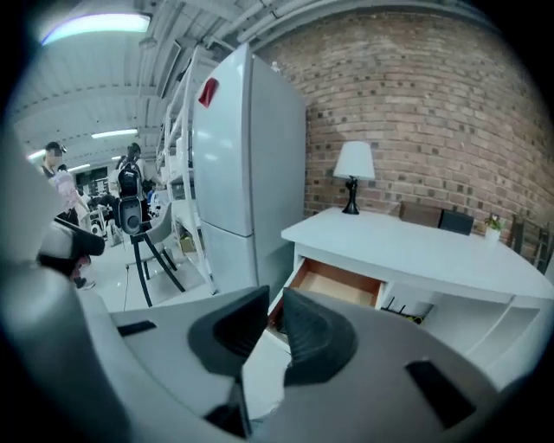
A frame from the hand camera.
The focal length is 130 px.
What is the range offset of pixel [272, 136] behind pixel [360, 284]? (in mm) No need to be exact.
Approx. 110 mm.
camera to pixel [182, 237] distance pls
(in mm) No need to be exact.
Approx. 1288 mm.
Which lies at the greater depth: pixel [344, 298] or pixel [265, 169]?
Pixel [265, 169].
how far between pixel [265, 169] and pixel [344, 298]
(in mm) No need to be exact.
Approx. 607 mm.
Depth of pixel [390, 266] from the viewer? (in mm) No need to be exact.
Approx. 246 mm.
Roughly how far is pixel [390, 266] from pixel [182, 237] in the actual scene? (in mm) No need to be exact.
Approx. 1718 mm.
